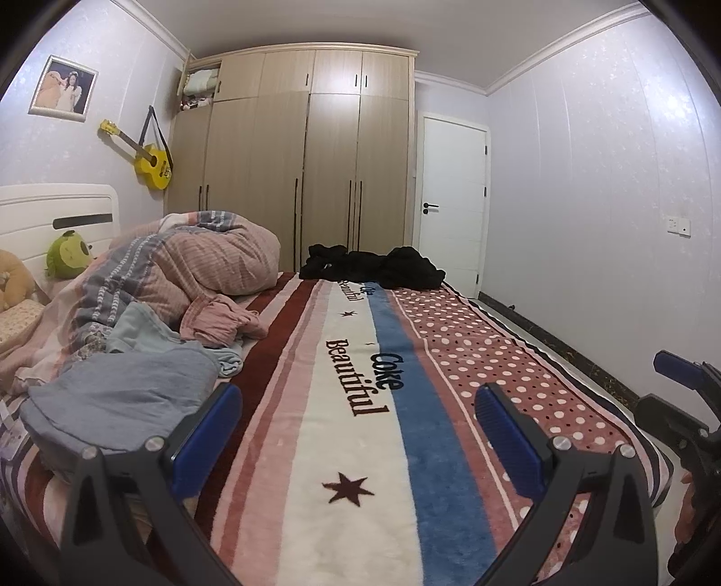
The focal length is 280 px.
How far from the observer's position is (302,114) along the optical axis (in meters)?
1.790

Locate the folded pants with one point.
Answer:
(121, 397)

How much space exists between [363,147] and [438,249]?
134.8cm

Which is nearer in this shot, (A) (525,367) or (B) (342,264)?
(A) (525,367)

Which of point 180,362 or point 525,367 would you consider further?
point 525,367

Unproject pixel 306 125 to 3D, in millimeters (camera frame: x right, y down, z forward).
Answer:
(-409, -1395, 1828)

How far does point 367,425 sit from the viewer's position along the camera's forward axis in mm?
372

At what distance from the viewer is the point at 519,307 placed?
7.227 feet

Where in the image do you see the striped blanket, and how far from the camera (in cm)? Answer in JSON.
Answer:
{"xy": [360, 450], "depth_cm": 32.0}

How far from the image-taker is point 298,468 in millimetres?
284

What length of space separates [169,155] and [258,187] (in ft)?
3.081

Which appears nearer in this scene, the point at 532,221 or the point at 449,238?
the point at 532,221

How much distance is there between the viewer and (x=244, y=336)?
2.078ft

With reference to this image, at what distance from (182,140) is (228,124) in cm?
46.6

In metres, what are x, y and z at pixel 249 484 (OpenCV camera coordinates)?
(-0.124, 0.208, 0.248)

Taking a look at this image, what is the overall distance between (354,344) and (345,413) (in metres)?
0.249

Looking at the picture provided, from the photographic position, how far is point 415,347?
24.36 inches

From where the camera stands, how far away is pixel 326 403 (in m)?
0.421

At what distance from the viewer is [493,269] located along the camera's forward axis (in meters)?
2.659
